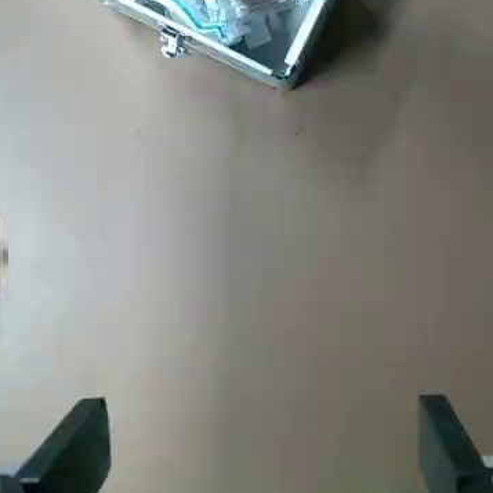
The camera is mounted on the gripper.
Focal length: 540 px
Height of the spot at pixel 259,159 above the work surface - 0 mm
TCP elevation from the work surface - 505 mm
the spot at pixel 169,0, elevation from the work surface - 106 mm
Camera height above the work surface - 654 mm
